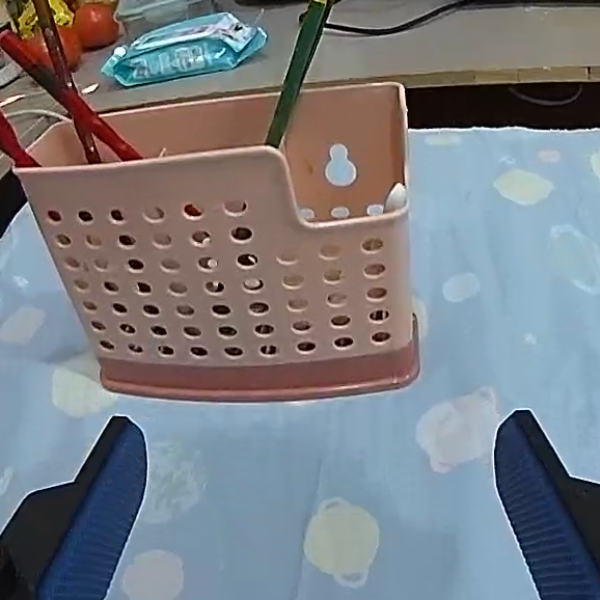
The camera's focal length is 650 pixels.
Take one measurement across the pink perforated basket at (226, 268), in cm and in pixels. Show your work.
Real size ~ 16.1 cm
Opposite edges: (207, 100), (236, 399)
Size in pixels = sqrt((236 - 207)**2 + (399 - 100)**2) = 300 px
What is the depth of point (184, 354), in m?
0.336
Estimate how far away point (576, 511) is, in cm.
8.5
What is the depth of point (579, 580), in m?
0.076
